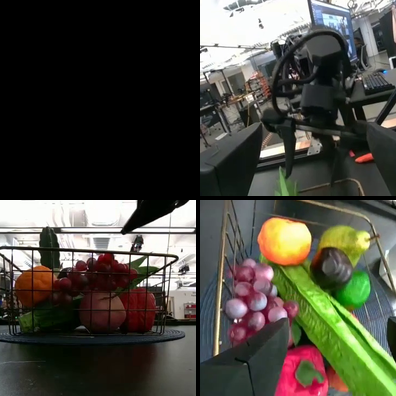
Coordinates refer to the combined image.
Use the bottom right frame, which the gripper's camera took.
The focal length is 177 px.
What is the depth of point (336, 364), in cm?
16.8
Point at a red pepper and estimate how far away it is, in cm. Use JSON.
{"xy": [302, 371], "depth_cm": 19.3}
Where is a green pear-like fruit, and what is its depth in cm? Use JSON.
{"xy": [345, 239], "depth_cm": 24.1}
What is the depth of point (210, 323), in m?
0.244
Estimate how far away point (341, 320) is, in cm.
18.7
